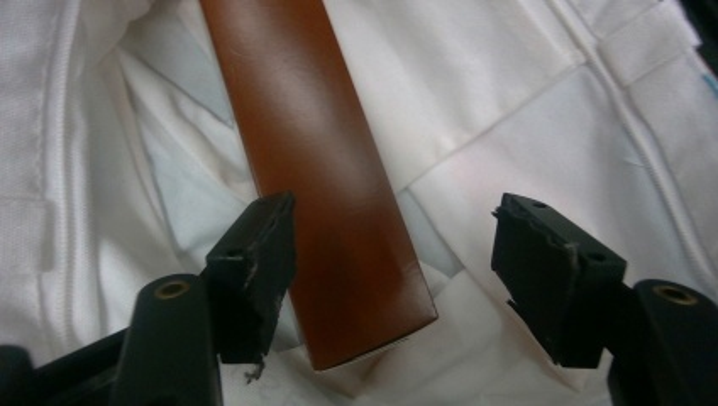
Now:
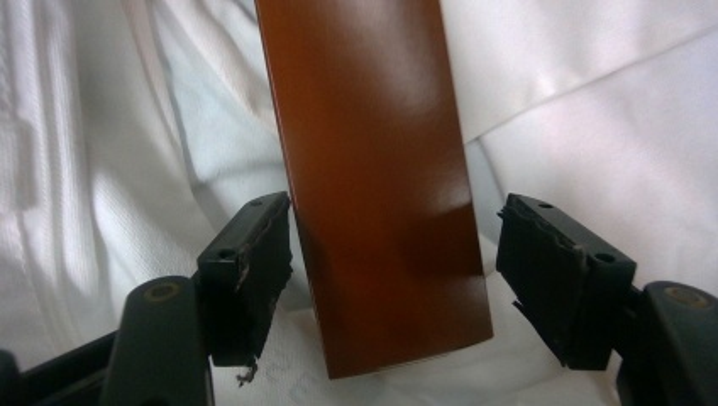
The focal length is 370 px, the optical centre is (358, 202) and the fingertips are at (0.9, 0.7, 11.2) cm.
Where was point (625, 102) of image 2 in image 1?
[504, 147]
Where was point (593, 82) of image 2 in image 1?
[479, 136]
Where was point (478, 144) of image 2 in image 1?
[407, 192]
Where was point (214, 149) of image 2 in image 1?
[192, 221]
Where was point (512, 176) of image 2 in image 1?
[439, 214]
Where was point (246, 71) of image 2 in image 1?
[217, 157]
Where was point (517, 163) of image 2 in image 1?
[441, 203]
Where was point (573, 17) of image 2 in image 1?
[453, 94]
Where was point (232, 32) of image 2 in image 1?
[204, 130]
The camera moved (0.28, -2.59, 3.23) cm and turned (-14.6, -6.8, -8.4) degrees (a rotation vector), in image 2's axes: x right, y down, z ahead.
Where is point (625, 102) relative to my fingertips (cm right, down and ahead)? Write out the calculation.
In image 1: (504, 147)
Lens distortion: small
Corrected for the turn = (504, 147) rotated by (14.6, 6.8, 8.4) degrees = (585, 67)
Parallax in x = 585 - 625 = -40 px
Pixels from centre = 585 - 358 = 227 px
Depth = (focal length × move right - pixels from centre × move ahead) / parallax = (370 × 0.28 - 227 × 3.23) / (-40) = (103.6 - 733.21) / (-40) = -629.61 / (-40) = 15.7 cm
Right of the camera ≈ 11.5 cm
Down from the camera ≈ -4.3 cm
Offset = (right, down, depth) - fingertips = (11.5, -4.3, 15.7) - (0.9, 0.7, 11.2) = (10.6, -5.0, 4.5) cm
Between the fingers? no
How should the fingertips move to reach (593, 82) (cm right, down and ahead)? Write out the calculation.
In image 1: (479, 136)
Lens distortion: small
Corrected for the turn = (479, 136) rotated by (14.6, 6.8, 8.4) degrees = (559, 51)
Parallax in x = 559 - 593 = -34 px
Pixels from centre = 559 - 358 = 201 px
Depth = (focal length × move right - pixels from centre × move ahead) / parallax = (370 × 0.28 - 201 × 3.23) / (-34) = (103.6 - 649.23) / (-34) = -545.63 / (-34) = 16.0 cm
Right of the camera ≈ 10.3 cm
Down from the camera ≈ -5.3 cm
Offset = (right, down, depth) - fingertips = (10.3, -5.3, 16.0) - (0.9, 0.7, 11.2) = (9.4, -6.0, 4.8) cm
Between the fingers? no
